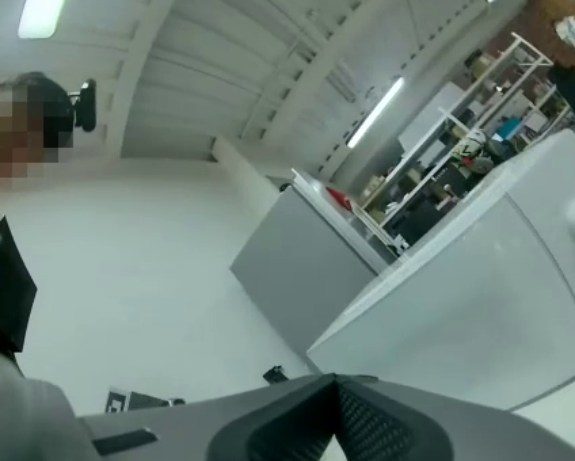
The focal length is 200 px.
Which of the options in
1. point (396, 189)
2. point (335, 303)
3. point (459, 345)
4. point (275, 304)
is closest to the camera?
point (459, 345)

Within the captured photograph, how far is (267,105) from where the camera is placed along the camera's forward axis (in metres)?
1.97

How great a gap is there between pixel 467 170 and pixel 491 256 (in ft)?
4.99

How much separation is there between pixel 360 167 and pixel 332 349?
3.47 meters

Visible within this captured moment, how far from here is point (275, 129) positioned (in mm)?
2244

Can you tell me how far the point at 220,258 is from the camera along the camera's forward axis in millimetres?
1149

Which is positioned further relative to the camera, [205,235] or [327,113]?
[327,113]

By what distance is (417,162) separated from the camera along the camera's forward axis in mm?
2688

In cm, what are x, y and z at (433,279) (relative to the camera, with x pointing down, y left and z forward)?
(4.7, -15.0, 17.3)

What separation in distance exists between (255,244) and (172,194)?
2.807 ft

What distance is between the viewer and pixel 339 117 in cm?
261.3

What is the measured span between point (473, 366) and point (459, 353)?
29 mm

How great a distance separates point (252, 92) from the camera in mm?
1782

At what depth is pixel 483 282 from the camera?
0.453 feet

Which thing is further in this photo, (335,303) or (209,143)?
(209,143)

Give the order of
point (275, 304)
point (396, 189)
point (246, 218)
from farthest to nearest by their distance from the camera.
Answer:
point (396, 189), point (246, 218), point (275, 304)

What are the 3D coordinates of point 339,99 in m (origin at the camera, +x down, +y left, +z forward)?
(-1.641, -0.563, 2.366)

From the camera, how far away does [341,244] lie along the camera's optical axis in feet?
2.17

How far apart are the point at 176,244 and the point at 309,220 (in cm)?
76.2

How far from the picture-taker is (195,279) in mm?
971

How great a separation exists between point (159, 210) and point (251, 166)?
0.77 meters

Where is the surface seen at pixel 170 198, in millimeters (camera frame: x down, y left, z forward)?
(-224, 763, 1330)
